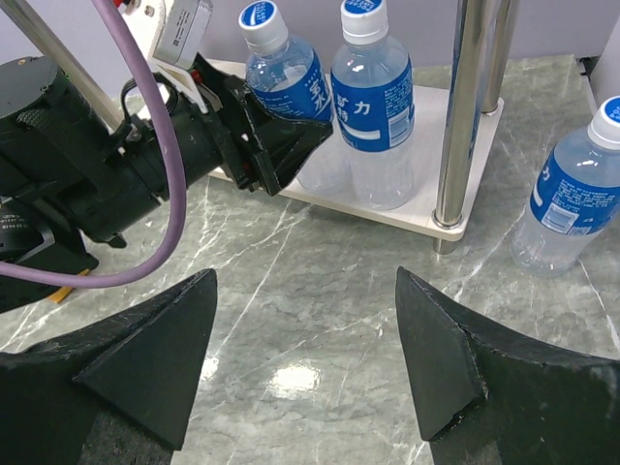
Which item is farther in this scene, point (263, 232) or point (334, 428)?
point (263, 232)

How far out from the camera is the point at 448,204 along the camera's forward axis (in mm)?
352

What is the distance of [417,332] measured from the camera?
0.112 m

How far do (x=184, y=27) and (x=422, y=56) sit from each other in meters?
0.466

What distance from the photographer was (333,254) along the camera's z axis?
46.7cm

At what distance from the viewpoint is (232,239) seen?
20.07 inches

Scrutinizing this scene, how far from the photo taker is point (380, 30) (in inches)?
9.94

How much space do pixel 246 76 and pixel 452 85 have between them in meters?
0.168

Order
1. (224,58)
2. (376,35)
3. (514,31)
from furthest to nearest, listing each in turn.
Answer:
(224,58)
(514,31)
(376,35)

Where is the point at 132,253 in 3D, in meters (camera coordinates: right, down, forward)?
(-0.261, 0.032, 0.534)

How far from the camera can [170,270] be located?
505 millimetres

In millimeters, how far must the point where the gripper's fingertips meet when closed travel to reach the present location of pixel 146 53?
162

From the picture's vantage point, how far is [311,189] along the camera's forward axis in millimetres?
442

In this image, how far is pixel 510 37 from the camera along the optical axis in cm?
36.2

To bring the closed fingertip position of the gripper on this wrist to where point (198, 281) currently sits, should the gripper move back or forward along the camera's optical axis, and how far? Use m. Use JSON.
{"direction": "back", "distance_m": 0.022}

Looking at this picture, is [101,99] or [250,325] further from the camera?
[101,99]

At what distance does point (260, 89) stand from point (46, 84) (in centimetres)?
15.2

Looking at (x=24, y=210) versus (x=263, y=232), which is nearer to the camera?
(x=24, y=210)

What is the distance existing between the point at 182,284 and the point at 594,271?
1.407ft

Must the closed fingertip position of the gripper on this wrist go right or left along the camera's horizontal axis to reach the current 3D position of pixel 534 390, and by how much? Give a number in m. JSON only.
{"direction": "right", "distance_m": 0.035}

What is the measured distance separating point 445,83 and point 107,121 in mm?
490

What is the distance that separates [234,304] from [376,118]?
0.283 meters

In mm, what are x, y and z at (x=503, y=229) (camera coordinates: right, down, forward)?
(215, -2, 438)

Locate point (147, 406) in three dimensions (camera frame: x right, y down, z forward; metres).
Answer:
(-0.040, 0.042, 0.090)

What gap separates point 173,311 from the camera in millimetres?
106

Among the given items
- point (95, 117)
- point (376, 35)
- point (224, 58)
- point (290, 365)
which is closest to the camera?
point (95, 117)

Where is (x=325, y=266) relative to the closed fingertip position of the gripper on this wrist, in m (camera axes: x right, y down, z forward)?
(0.015, 0.025, 0.312)
